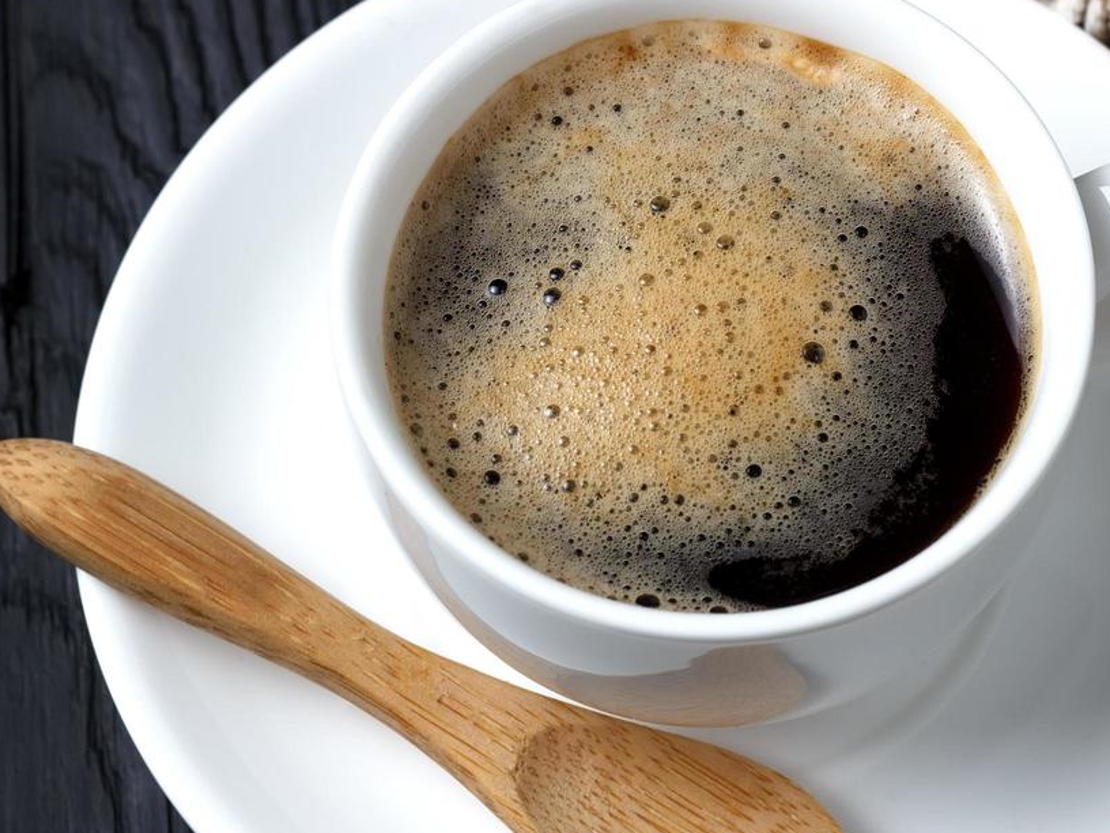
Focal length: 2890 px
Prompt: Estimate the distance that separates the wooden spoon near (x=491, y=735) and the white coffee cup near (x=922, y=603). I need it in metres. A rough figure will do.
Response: 0.06 metres

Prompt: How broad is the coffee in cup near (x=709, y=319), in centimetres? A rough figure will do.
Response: 7 centimetres

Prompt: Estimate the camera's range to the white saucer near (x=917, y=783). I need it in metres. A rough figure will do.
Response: 0.34 metres

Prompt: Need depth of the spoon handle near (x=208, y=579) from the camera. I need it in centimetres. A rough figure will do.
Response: 33 centimetres

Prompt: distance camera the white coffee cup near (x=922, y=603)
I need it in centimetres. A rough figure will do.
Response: 30 centimetres

